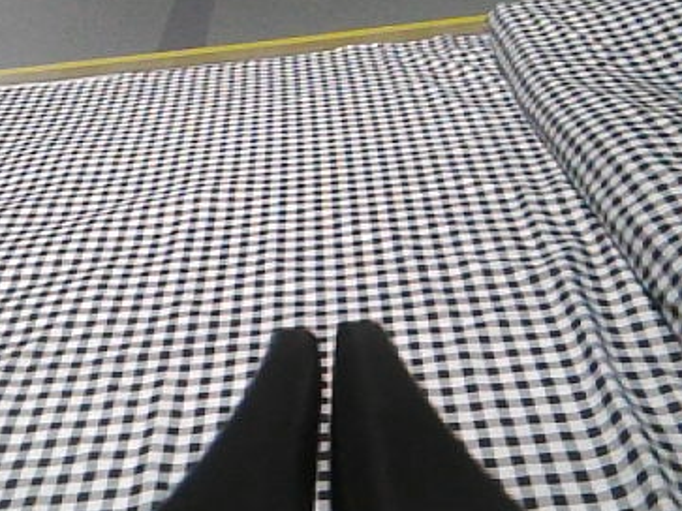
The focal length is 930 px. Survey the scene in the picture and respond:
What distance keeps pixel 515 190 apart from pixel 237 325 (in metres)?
0.354

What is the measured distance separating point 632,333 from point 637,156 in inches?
8.29

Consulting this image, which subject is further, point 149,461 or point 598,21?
point 598,21

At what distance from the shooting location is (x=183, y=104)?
1.336 meters

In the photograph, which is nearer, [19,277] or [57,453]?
[57,453]

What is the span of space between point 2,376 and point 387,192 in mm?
449

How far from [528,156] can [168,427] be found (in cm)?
54.7

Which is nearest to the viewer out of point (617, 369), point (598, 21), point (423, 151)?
point (617, 369)

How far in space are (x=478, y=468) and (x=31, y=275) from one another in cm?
96.0

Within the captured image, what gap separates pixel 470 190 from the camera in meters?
1.039

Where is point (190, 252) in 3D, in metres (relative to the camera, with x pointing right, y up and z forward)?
(-0.160, 0.003, 0.991)

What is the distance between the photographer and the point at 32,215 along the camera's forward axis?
1.093 m

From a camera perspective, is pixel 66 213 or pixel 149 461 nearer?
pixel 149 461

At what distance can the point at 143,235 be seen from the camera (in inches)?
40.55

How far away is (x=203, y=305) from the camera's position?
0.908m

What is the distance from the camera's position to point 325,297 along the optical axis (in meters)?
0.902

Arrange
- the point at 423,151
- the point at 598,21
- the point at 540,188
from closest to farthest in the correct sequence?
the point at 540,188, the point at 423,151, the point at 598,21

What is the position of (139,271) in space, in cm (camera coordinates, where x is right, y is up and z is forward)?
(-20.9, -1.6, 97.1)

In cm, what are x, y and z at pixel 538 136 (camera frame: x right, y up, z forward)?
(24.2, 14.6, 113.4)

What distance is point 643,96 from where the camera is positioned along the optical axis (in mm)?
1065

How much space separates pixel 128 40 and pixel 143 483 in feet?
8.590

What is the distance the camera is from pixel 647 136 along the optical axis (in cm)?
95.8

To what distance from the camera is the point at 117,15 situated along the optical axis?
3.355m
